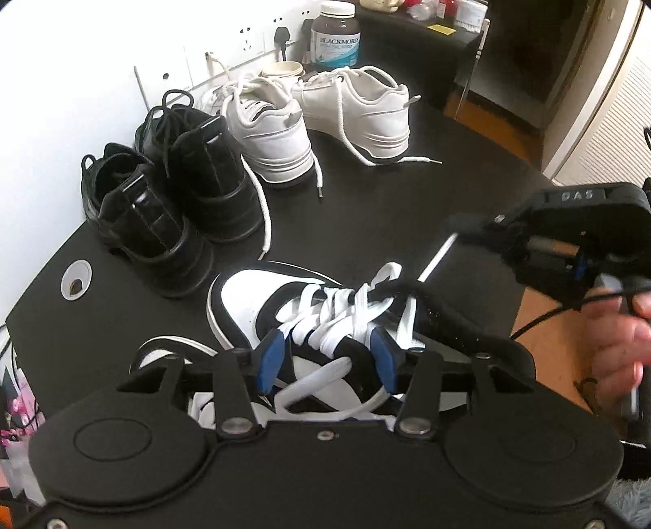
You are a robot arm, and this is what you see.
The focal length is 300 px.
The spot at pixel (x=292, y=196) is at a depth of 15.4in.
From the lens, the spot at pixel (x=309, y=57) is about 21.7in away.
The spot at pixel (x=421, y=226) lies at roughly 14.9in from the camera.
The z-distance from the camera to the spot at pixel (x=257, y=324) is 8.4in.
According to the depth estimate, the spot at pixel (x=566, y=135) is 48.2in from the camera.
